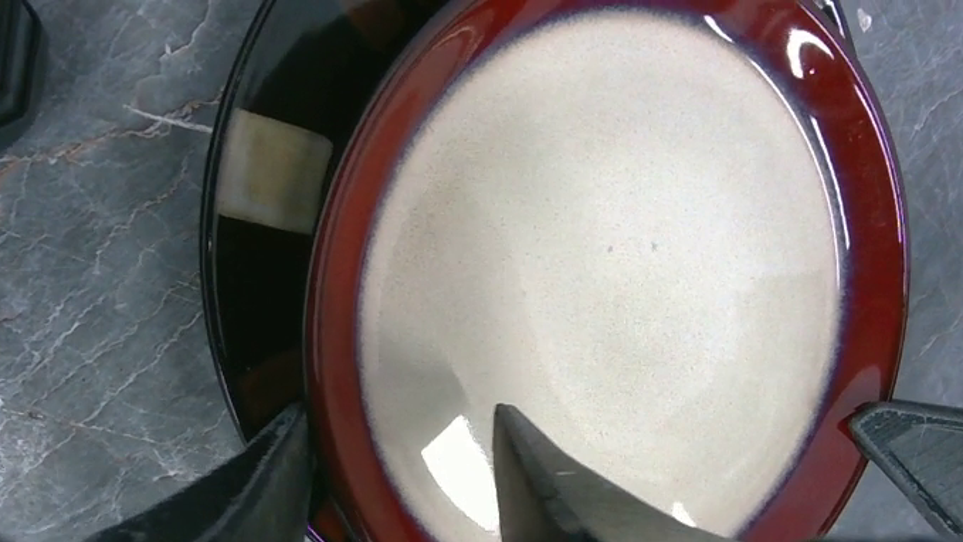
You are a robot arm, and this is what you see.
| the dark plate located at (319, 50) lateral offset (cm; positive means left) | 2.0 |
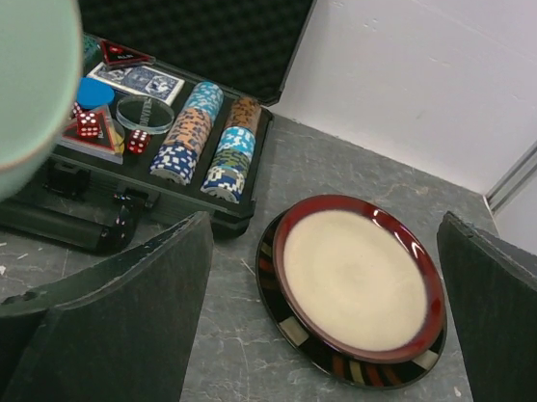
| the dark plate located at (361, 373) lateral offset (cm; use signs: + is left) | -3.0 |
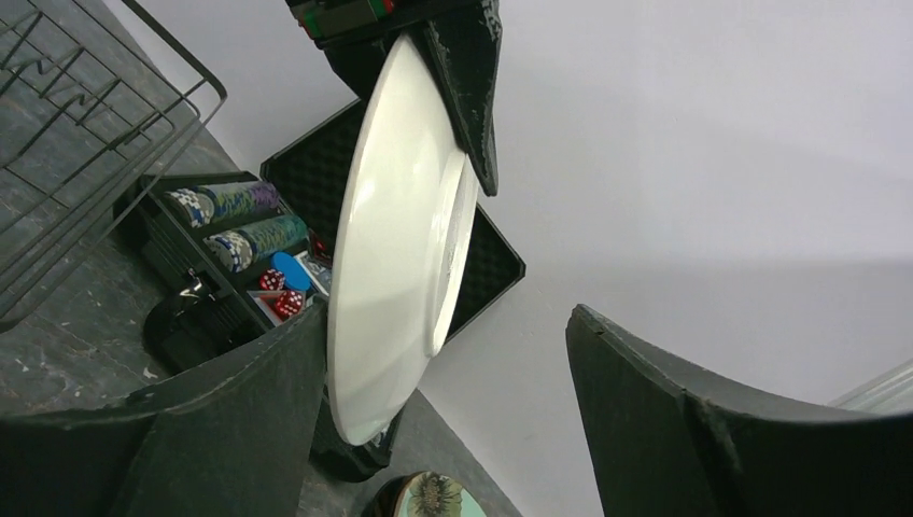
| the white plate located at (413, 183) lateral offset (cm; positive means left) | 1.1 |
